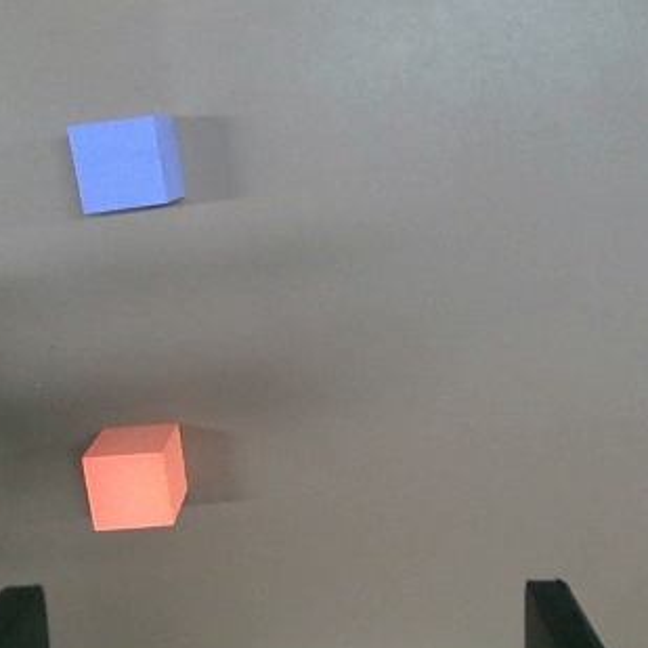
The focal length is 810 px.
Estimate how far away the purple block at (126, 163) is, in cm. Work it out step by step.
Real size ≈ 6.1 cm
Endpoints: (121, 120), (133, 209)
Size in pixels = sqrt((133 - 121)^2 + (209 - 120)^2) = 90 px
Distance from the camera = focal length * real size / size in pixels = 810 * 6.1 / 90 = 54.9 cm
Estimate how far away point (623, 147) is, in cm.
60.3
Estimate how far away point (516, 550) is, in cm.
68.0
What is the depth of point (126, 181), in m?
0.557
